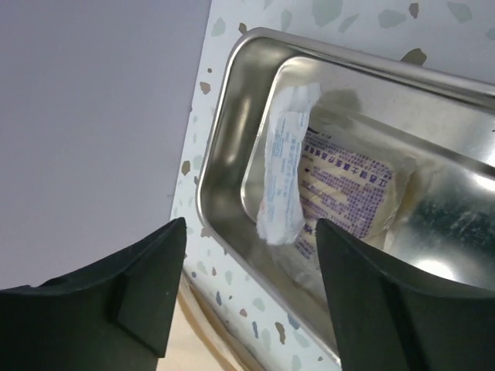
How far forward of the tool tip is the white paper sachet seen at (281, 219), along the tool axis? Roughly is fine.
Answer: 32 mm
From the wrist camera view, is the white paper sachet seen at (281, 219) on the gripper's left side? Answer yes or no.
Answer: no
